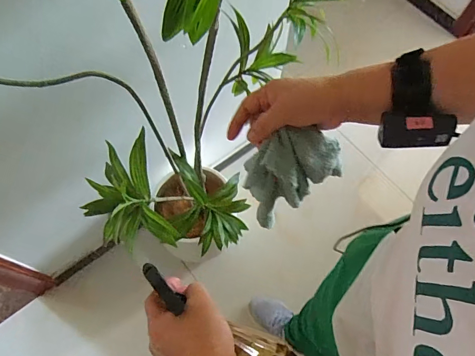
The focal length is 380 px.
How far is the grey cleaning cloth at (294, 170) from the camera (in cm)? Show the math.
Opposite edges: (256, 212), (341, 149)
Actual size: about 13.5 cm
Size in pixels = sqrt((341 - 256)^2 + (212 - 149)^2) = 106 px
Depth = focal length * actual size / size in pixels = 380 * 13.5 / 106 = 48.4 cm
